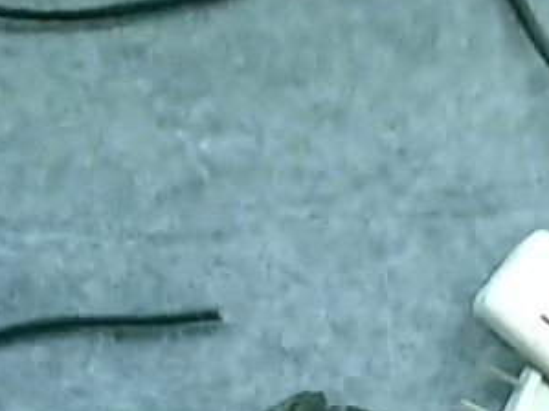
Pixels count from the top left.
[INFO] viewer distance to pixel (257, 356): 26 centimeters
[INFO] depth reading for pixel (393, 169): 27 centimeters
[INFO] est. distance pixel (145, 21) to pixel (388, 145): 9 centimeters
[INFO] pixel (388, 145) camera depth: 27 centimeters
